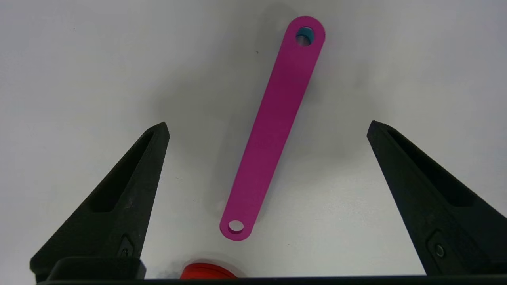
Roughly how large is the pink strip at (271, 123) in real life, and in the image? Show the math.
True span ≈ 13.0 cm
Endpoints: (228, 238), (312, 17)
Span in the image = √((312 − 228)² + (238 − 17)²) = 236 px
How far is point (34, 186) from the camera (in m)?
0.17
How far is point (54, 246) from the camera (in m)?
0.06
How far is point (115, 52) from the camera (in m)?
0.15
